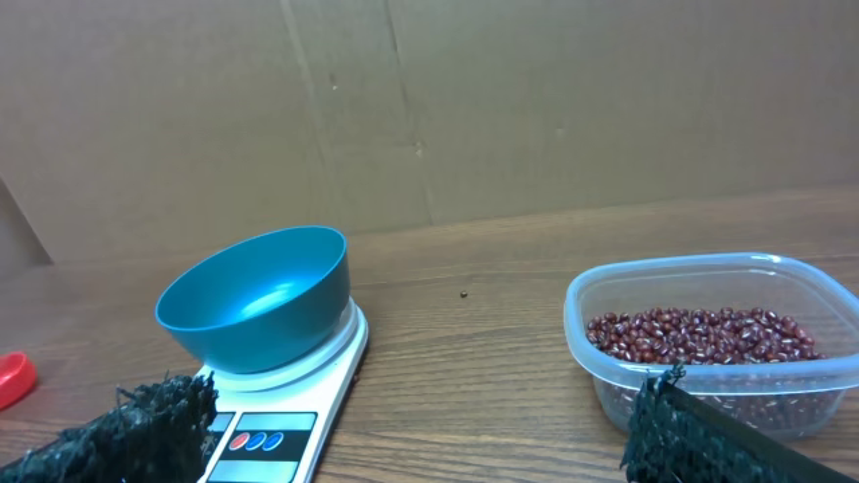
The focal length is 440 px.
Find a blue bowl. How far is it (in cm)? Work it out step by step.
Location: (278, 310)
Edges: (177, 339), (346, 267)
Size in the image = √((346 − 177)² + (339 − 267)²) = 184 px
Real size ≈ 13.7 cm
Distance = focal length × real size / size in the image = 440 × 13.7 / 184 = 32.8 cm
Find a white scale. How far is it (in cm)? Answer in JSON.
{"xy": [278, 404], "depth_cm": 34.2}
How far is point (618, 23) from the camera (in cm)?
49.6
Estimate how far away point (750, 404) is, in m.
0.226
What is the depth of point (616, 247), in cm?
48.7
